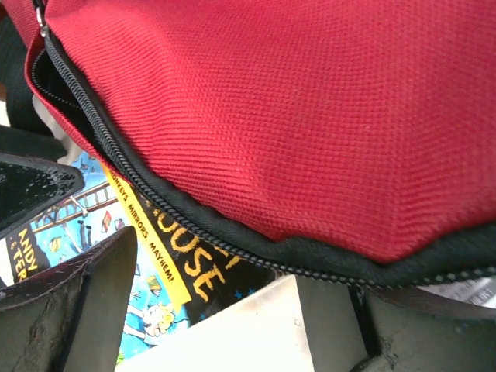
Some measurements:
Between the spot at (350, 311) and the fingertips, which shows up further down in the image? The spot at (350, 311) is further down in the image.
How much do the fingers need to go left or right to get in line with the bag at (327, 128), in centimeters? That's 2.4cm to the right.
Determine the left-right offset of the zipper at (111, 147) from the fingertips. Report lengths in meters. 0.032m to the left to line up with the zipper at (111, 147).
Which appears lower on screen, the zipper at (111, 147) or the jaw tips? In the frame, the jaw tips appear lower than the zipper at (111, 147).
